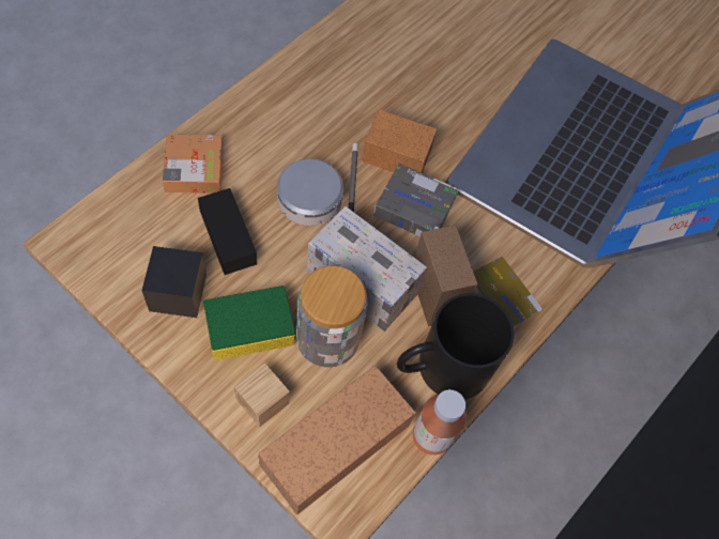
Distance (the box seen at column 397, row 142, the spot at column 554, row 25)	37cm
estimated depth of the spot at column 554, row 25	125cm
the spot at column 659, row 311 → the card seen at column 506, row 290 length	122cm
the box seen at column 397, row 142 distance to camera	107cm
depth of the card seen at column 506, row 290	103cm
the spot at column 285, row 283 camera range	101cm
